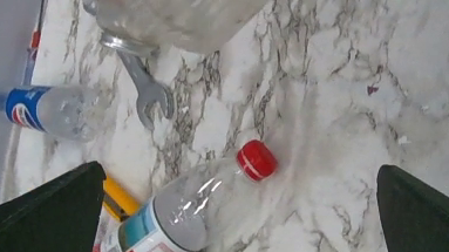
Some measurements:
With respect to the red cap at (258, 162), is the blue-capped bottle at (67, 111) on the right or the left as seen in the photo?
left
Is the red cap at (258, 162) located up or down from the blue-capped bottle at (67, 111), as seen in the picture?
down
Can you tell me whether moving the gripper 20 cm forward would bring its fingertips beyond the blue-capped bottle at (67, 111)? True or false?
False.
